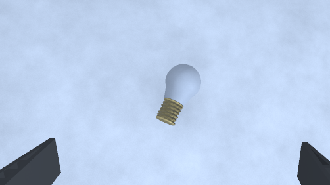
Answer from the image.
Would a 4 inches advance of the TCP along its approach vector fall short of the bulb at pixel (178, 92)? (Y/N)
Y
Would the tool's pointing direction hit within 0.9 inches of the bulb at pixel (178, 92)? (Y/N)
N
